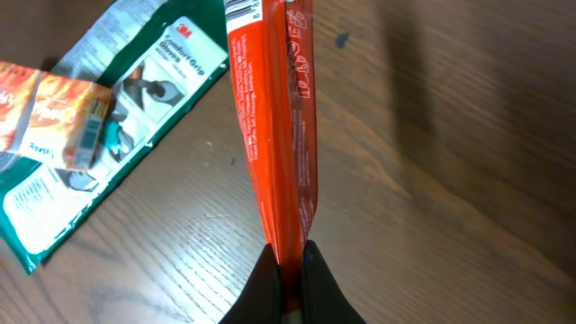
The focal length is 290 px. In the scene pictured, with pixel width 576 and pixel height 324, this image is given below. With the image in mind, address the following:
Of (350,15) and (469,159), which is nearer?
(469,159)

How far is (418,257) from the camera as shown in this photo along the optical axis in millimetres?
215

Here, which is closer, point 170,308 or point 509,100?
point 509,100

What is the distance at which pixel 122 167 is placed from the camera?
0.831 ft

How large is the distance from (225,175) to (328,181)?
0.281 feet

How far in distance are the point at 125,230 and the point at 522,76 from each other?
0.345 meters

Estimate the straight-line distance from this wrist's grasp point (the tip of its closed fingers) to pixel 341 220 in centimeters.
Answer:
14.0

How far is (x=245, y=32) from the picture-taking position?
8.9cm

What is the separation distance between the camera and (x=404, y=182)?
0.731ft

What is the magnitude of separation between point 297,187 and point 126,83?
239 millimetres

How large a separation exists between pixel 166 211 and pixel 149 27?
16.8cm

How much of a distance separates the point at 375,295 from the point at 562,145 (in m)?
0.173

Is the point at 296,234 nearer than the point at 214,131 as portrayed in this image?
Yes

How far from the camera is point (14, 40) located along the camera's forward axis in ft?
0.991

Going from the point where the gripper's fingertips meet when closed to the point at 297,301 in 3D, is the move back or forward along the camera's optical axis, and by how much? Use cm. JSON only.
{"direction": "back", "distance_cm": 1.7}

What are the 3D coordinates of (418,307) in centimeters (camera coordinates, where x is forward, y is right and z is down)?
(21.0, 9.7, 10.6)

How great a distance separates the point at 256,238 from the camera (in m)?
0.236

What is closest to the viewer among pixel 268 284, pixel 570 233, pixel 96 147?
pixel 268 284

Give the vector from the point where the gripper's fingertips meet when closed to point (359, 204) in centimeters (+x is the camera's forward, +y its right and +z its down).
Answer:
(13.1, 5.8, -0.1)

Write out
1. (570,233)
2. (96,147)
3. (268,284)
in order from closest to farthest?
1. (268,284)
2. (570,233)
3. (96,147)

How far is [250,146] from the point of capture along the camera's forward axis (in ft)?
0.285

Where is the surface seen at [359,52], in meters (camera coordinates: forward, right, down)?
(0.241, 0.061, -0.089)

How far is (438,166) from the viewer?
0.722 ft

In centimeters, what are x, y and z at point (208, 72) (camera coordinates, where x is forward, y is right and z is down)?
(25.3, -6.7, -7.6)

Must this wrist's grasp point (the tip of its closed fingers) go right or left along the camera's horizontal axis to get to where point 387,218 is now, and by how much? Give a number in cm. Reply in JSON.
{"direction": "right", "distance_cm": 7.8}

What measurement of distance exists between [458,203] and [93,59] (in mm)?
337

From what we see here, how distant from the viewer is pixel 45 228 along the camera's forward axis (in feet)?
0.845
